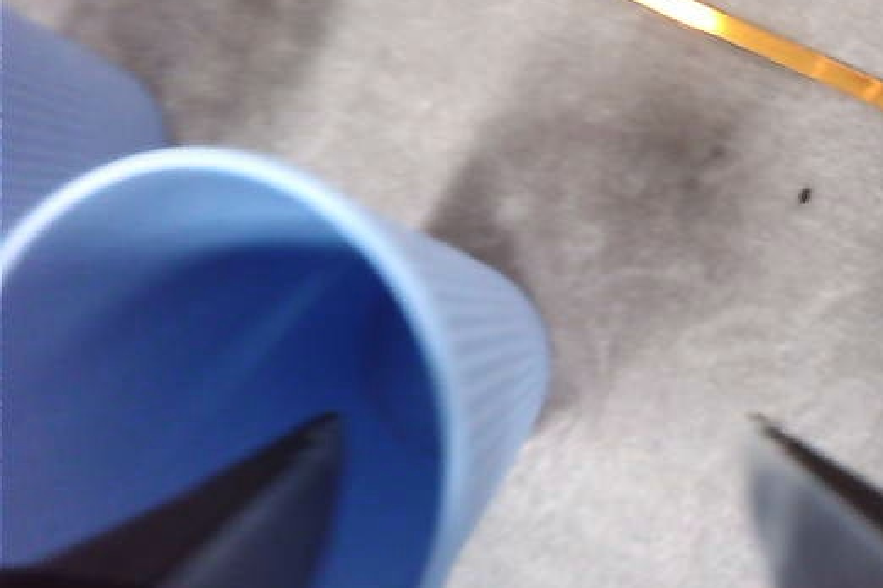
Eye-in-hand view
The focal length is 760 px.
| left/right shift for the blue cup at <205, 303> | left by 6.5 cm |
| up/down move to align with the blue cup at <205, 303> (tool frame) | up by 1.8 cm |
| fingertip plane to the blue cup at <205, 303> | 1.7 cm |
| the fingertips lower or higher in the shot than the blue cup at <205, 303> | lower |
